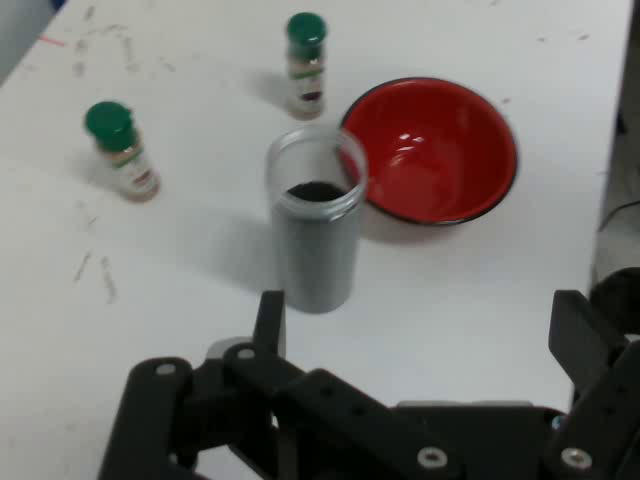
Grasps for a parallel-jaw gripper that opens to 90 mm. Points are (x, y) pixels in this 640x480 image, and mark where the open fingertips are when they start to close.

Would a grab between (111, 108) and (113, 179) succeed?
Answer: Yes

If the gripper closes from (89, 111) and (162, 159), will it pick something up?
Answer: Yes

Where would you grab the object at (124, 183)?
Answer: [[82, 155], [152, 130]]

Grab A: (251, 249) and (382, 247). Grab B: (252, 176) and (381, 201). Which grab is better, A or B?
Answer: B

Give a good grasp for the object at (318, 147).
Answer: [[251, 190], [380, 194]]

